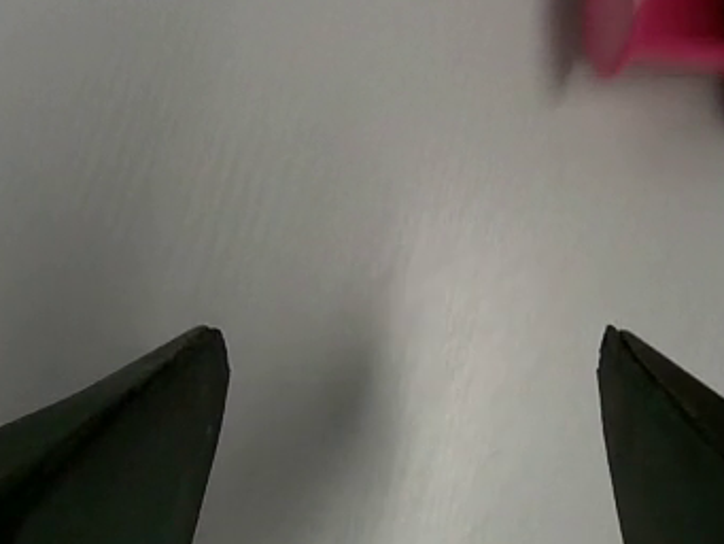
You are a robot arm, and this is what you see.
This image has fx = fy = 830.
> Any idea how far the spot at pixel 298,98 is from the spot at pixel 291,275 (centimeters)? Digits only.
5.8
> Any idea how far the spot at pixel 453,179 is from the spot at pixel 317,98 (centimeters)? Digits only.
5.2
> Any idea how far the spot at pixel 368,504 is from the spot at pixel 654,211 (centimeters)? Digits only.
14.0
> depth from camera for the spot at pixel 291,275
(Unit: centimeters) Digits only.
27.0
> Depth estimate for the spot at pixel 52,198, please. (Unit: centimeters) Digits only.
26.5
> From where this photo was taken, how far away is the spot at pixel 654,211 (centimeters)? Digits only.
28.4
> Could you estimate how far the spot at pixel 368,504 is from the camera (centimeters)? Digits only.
26.7
